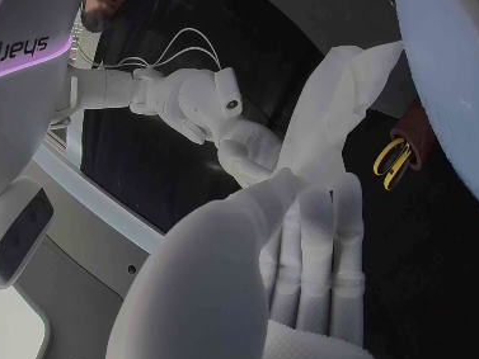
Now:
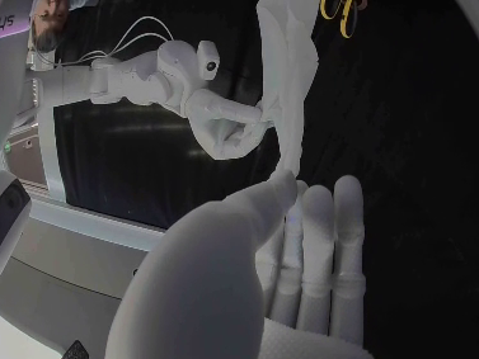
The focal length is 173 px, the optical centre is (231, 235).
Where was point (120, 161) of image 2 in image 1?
[141, 157]
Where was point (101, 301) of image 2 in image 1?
[92, 284]
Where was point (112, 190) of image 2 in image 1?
[127, 180]
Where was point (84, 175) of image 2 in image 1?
[104, 154]
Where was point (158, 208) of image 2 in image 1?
[166, 214]
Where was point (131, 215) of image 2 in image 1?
[139, 209]
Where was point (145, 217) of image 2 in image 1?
[152, 217]
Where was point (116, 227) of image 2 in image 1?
[122, 215]
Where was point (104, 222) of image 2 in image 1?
[112, 205]
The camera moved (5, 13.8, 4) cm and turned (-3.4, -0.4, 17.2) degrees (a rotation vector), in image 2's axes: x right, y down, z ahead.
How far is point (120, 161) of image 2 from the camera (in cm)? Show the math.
Same point in image 1: (141, 157)
Lens distortion: too large to triangulate
Estimated depth ~ 116.9 cm
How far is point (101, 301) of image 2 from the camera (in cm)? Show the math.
Same point in image 1: (92, 284)
Lens distortion: too large to triangulate
Estimated depth ~ 101.8 cm
